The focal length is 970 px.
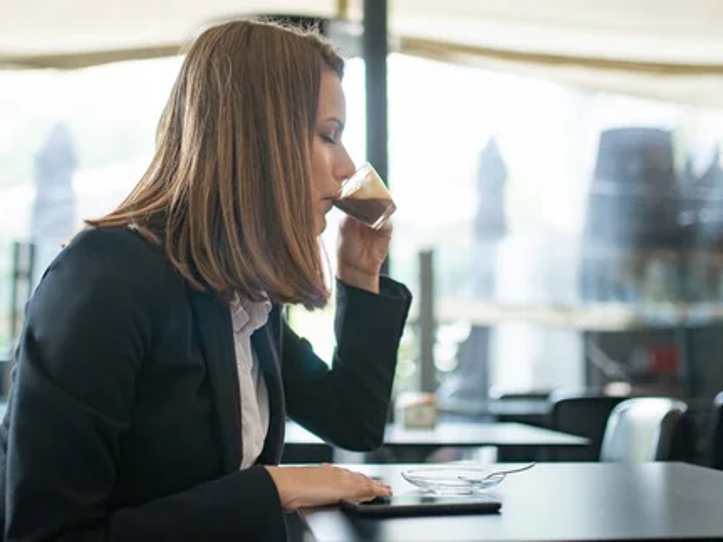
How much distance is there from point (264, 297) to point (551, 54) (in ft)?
16.2

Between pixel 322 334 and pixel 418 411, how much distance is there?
444 millimetres

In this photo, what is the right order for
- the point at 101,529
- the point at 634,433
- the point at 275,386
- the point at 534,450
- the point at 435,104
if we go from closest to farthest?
the point at 101,529 < the point at 275,386 < the point at 634,433 < the point at 534,450 < the point at 435,104

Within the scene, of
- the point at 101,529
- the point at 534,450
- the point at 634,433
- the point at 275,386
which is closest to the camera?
the point at 101,529

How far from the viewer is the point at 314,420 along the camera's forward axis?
5.13 feet

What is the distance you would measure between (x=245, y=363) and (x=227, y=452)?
19 centimetres

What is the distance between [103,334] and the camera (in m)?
1.03

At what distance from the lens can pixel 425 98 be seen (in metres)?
5.41

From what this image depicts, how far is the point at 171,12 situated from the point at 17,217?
1.44 metres

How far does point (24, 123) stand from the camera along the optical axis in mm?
5490

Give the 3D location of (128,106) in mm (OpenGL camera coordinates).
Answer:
(-1340, 945, -5542)

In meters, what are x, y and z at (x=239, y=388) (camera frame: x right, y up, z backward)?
(-0.15, -0.14, -1.16)

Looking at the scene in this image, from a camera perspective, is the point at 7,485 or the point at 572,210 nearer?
the point at 7,485

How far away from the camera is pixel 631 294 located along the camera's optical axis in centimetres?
603

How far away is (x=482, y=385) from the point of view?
17.8ft

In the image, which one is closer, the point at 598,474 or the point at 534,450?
the point at 598,474

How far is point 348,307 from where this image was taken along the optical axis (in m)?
1.57

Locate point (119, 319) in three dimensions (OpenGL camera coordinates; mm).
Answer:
(-261, -53, -1042)

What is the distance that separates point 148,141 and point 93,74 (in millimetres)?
519

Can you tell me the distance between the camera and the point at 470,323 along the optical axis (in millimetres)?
5461

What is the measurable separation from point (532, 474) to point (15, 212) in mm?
4572

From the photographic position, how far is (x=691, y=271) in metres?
6.18

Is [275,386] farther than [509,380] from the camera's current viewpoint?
No
